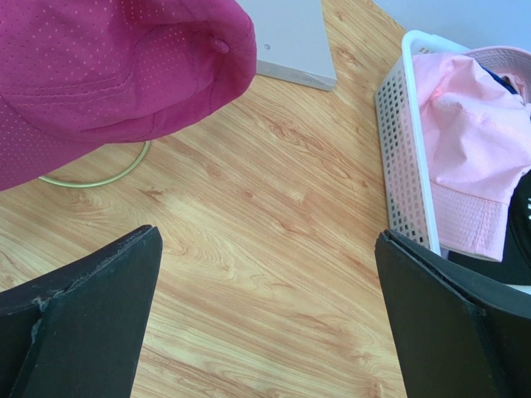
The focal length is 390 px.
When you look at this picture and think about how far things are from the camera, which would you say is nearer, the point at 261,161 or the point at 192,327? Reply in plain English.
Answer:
the point at 192,327
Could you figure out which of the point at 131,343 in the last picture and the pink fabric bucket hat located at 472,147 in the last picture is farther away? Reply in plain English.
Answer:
The pink fabric bucket hat located at 472,147 in the last picture is more distant.
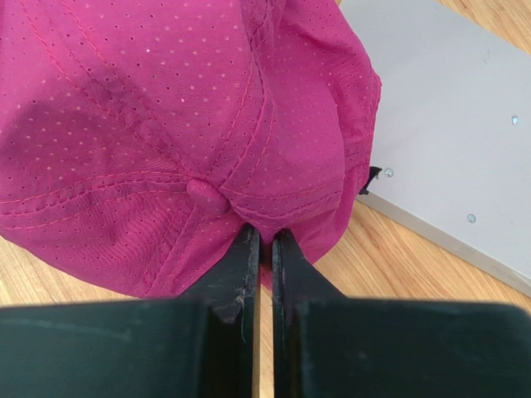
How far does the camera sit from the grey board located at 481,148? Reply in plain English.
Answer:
Approximately 37.4 centimeters.
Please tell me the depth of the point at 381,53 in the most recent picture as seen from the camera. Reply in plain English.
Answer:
38.0 centimeters.
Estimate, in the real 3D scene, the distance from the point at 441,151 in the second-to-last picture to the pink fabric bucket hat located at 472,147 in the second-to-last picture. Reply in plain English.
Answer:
Roughly 3.9 centimeters in a straight line.
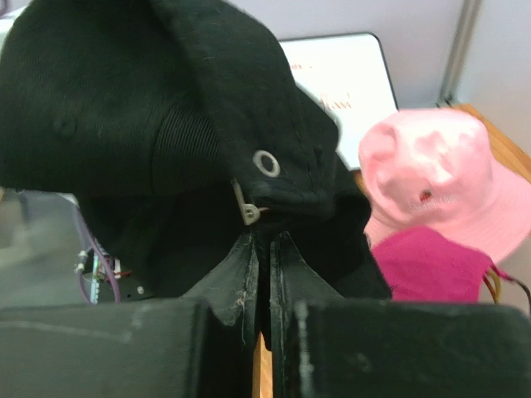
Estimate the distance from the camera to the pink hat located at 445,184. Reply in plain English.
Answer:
46.6 centimeters, roughly.
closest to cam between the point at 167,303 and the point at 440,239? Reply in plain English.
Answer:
That's the point at 167,303.
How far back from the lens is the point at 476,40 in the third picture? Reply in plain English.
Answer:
Looks like 86.4 centimeters.
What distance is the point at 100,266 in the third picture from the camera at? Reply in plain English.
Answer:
Around 66.5 centimeters.
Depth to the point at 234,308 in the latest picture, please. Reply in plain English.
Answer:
Its depth is about 7.4 centimeters.
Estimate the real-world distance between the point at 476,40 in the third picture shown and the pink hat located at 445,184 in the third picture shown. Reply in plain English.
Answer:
I get 58.5 centimeters.
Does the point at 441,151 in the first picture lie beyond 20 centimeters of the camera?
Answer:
Yes.
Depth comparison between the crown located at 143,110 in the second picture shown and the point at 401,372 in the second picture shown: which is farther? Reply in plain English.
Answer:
Farther: the crown located at 143,110 in the second picture shown
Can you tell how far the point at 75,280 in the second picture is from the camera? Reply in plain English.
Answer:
Around 31.6 centimeters.
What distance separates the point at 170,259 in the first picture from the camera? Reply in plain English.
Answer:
I'd say 40.2 centimeters.
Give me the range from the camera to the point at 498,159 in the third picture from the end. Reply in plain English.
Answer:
It's about 42.5 centimeters away.
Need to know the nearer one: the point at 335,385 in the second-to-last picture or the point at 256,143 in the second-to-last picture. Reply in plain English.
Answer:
The point at 335,385 in the second-to-last picture sits closer.
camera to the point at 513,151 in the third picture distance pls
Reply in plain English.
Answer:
It's 80.7 centimeters away.
